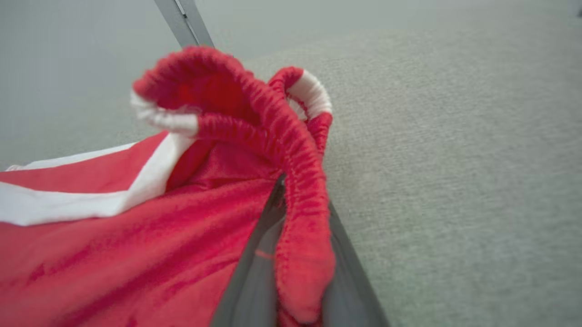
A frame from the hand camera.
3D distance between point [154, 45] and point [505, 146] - 651 mm.
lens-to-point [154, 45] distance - 521 mm.
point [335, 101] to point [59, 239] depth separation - 57 mm.
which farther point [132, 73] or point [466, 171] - Point [132, 73].
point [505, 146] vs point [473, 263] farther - Point [505, 146].
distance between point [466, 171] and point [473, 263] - 45 mm.
